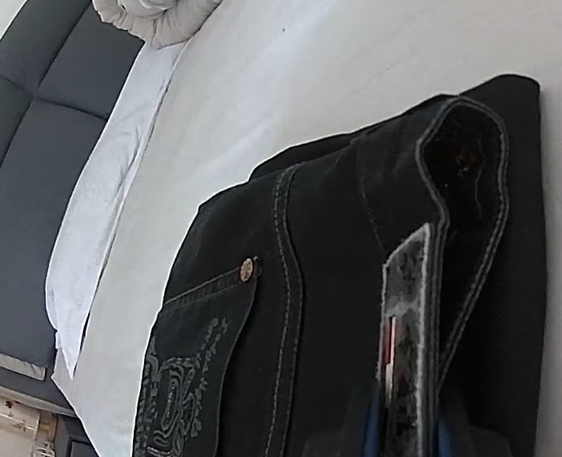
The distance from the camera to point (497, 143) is 145 mm.
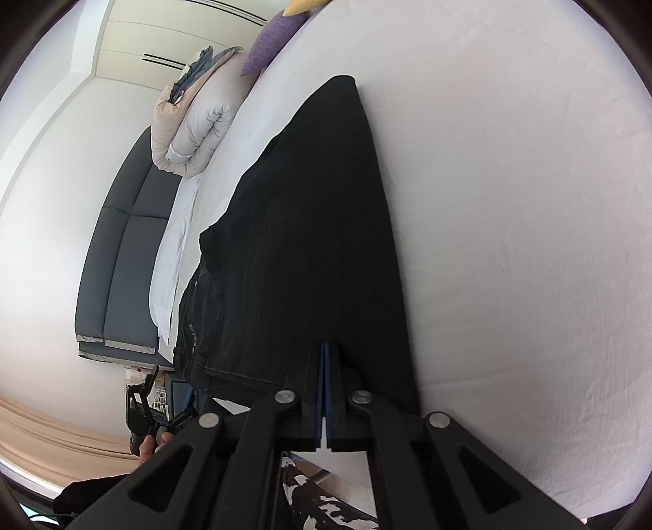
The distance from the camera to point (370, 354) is 119 mm.
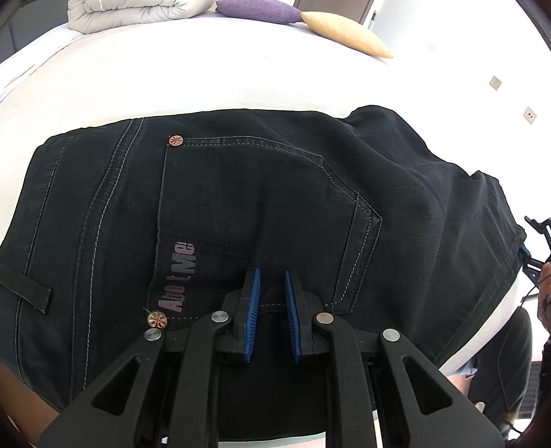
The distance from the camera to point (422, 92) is 699 mm.
